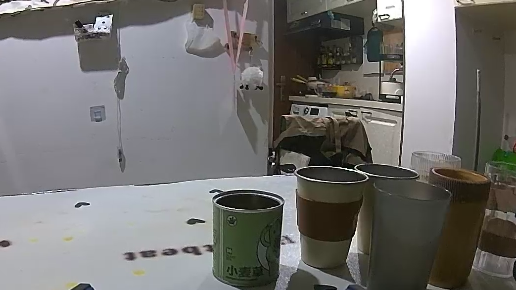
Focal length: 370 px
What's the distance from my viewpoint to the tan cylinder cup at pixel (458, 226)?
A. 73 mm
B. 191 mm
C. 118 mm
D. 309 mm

D

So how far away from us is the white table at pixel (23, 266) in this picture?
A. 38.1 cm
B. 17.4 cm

A

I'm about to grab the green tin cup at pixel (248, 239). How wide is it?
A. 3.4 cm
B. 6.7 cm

B

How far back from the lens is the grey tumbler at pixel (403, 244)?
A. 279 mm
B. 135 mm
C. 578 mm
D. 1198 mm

A

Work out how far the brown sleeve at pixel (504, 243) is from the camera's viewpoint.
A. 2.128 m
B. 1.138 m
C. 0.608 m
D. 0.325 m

D

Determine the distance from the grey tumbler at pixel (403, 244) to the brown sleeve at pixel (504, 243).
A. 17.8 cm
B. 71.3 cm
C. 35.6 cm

A

